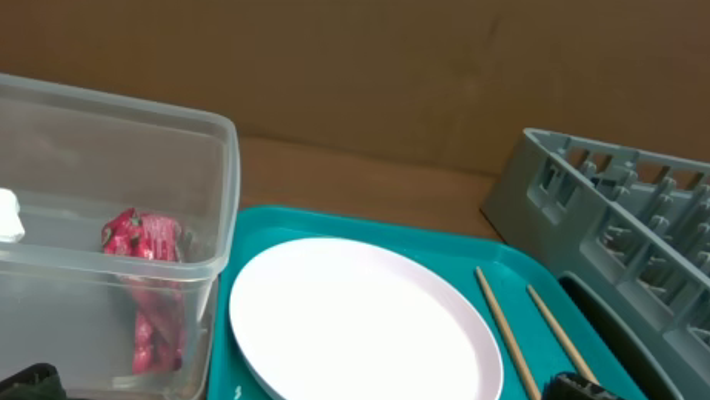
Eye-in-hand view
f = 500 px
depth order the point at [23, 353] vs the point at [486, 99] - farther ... point at [486, 99]
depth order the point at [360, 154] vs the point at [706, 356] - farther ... point at [360, 154]
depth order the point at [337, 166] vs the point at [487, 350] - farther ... point at [337, 166]
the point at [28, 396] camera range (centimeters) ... 7.7
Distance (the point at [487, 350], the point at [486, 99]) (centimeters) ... 38.1
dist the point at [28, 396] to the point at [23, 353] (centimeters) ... 19.5
